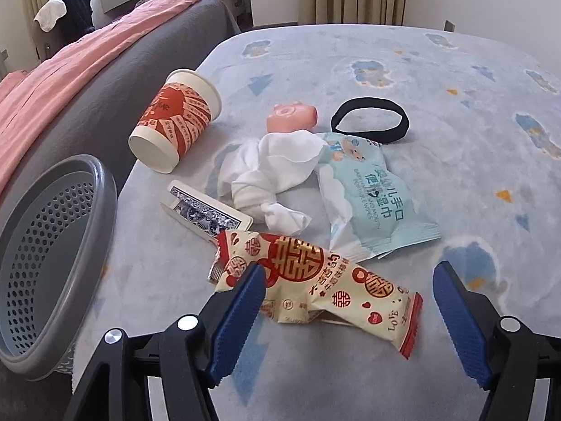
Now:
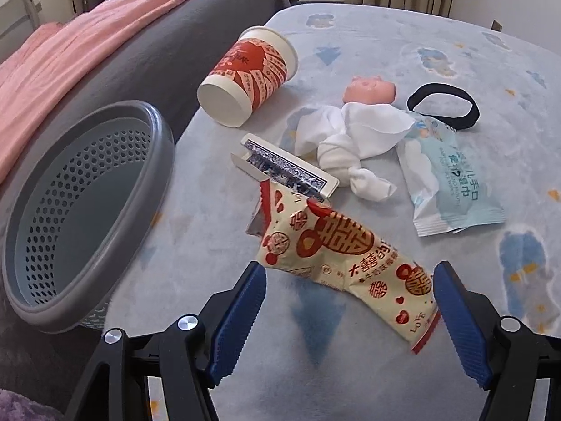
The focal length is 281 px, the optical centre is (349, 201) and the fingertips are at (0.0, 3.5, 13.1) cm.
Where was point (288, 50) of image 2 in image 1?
[209, 89]
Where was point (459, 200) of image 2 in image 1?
[379, 223]
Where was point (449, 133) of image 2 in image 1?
[373, 150]
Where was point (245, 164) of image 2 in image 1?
[173, 212]
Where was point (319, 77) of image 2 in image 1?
[248, 110]
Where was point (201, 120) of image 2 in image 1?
[139, 170]
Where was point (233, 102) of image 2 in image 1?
[158, 150]
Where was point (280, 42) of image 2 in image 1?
[200, 82]
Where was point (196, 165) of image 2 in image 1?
[135, 215]
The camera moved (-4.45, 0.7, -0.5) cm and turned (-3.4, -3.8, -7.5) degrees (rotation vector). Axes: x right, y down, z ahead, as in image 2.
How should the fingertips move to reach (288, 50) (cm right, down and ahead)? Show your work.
Same point in image 1: (209, 89)
Lens distortion: too large to triangulate
Depth by eye ≈ 22.9 cm
Right of the camera ≈ -5.6 cm
Down from the camera ≈ -14.1 cm
Offset = (right, down, depth) - fingertips = (-5.6, -14.1, 22.9) - (0.0, 3.5, 13.1) = (-5.6, -17.6, 9.8) cm
If I closed now, would that point be between the fingertips? no
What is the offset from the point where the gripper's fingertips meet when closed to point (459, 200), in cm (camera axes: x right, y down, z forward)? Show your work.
Same point in image 1: (379, 223)
Lens distortion: too large to triangulate
Depth by eye ≈ 17.7 cm
Right of the camera ≈ 7.3 cm
Down from the camera ≈ -0.1 cm
Offset = (right, down, depth) - fingertips = (7.3, -0.1, 17.7) - (0.0, 3.5, 13.1) = (7.3, -3.6, 4.6) cm
If I closed now, would that point be between the fingertips? no
